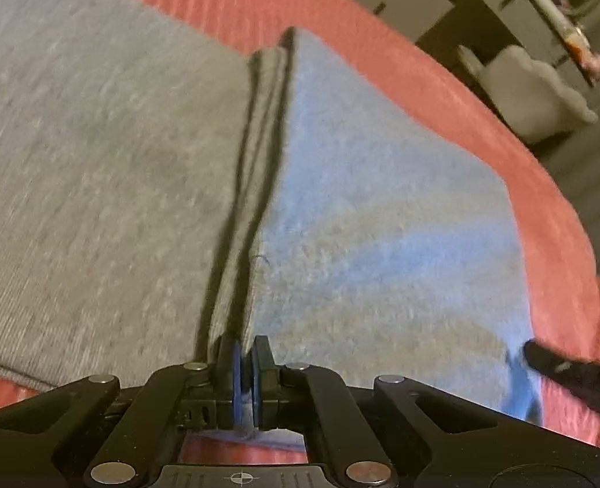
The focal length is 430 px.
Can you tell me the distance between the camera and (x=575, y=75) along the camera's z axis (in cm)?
150.4

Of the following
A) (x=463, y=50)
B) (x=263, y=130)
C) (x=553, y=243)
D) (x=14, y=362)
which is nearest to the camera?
(x=14, y=362)

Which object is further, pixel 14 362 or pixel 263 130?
pixel 263 130

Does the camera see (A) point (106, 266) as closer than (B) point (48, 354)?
No

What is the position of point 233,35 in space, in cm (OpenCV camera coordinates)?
(-4.8, -16.1, 30.6)

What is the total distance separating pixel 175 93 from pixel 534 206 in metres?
0.616

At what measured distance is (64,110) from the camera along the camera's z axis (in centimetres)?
18.4

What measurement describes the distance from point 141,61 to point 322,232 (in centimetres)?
14.6

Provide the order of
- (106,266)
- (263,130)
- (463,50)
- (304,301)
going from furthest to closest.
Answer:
1. (463,50)
2. (263,130)
3. (304,301)
4. (106,266)

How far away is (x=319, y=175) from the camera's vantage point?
237mm

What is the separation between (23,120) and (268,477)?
0.615ft

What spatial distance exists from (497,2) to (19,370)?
5.583 ft

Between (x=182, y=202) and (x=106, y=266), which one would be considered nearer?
(x=106, y=266)

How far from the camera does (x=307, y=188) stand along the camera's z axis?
0.742 feet

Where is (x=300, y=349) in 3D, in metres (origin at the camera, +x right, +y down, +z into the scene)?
(0.001, 0.045, 0.184)

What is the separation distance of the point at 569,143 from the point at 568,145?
0.039ft

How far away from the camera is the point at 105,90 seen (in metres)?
0.205

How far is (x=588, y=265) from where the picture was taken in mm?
757

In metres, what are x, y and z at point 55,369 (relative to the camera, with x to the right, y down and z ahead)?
(-0.087, 0.046, 0.135)

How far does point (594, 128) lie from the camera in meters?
1.500

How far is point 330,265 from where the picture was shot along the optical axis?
0.696 ft

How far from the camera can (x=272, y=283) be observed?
0.187 metres

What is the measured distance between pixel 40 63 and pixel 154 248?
121 millimetres
